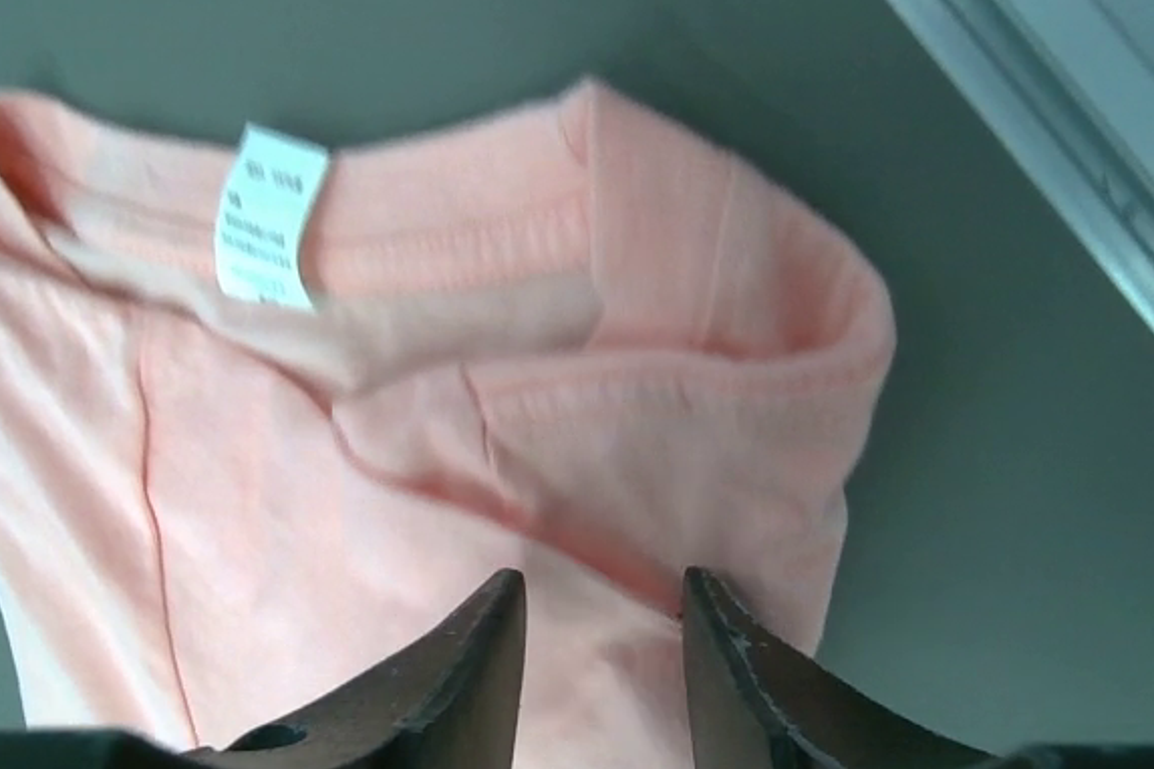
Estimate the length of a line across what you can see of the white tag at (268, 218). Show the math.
Actual span ≈ 3.4 cm
Opposite edges: (258, 300), (280, 134)
Span in the image = √((280 − 258)² + (300 − 134)²) = 167 px
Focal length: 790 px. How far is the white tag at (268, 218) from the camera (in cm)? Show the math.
Depth = focal length × actual span ÷ span in the image = 790 × 3.4 ÷ 167 = 16.1 cm
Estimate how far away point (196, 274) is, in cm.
17.2
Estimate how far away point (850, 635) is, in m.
0.149
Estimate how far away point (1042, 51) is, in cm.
11.6
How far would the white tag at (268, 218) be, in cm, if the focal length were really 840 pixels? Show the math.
Depth = focal length × actual span ÷ span in the image = 840 × 3.4 ÷ 167 = 17.1 cm
